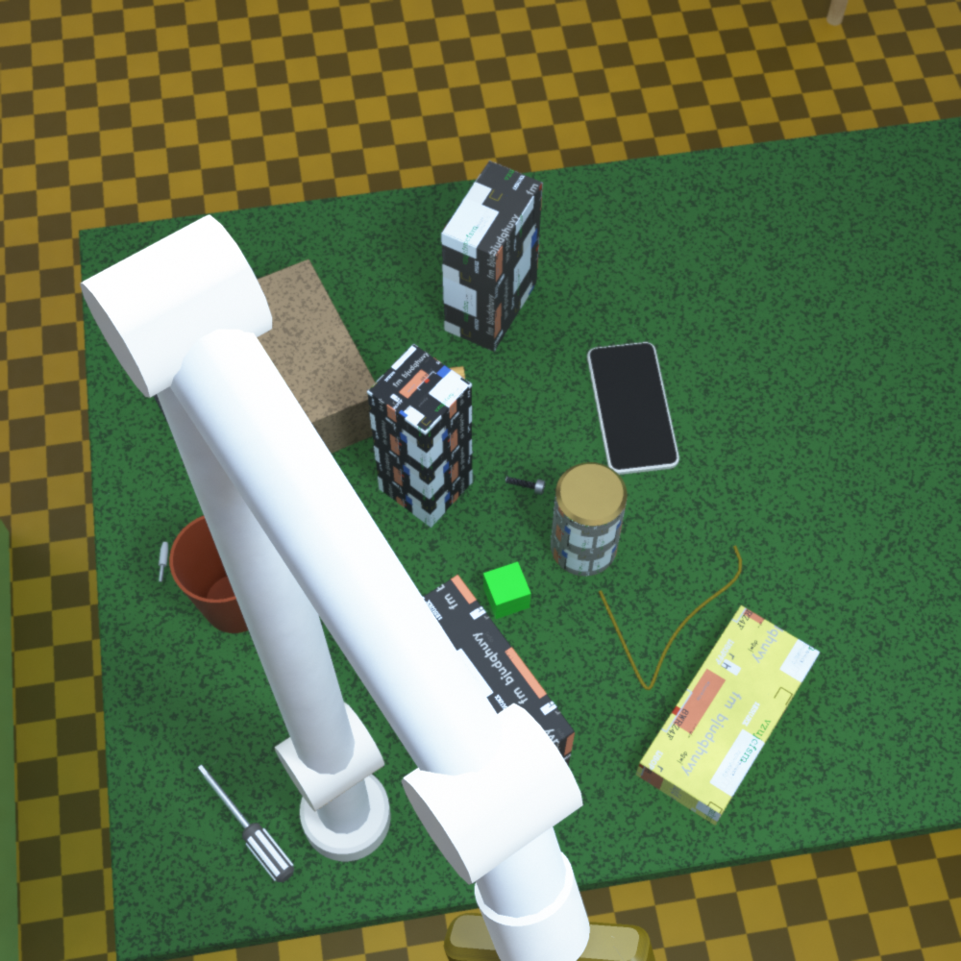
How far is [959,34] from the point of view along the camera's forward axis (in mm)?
2779

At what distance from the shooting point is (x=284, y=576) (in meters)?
0.910

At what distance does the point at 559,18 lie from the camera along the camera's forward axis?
279.3cm

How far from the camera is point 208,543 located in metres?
1.441

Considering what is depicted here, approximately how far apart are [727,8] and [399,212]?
4.444 feet

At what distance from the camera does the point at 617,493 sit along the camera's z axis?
1.407 m

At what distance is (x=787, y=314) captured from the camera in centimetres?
164.4

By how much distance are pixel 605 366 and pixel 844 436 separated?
10.10 inches

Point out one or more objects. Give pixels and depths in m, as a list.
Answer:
- cube (506, 590): 1.456 m

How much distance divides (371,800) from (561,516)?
1.016ft

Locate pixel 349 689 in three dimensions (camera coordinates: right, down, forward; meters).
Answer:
(-0.124, 0.198, 1.446)

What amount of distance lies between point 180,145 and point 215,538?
6.300 ft

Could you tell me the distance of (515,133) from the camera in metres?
2.669

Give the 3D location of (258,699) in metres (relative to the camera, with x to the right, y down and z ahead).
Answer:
(-0.209, 0.207, 1.442)

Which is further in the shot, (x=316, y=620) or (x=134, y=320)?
(x=316, y=620)

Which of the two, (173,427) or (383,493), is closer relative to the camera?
(173,427)

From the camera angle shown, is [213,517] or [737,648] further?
[737,648]

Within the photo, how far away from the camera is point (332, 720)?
1.114m
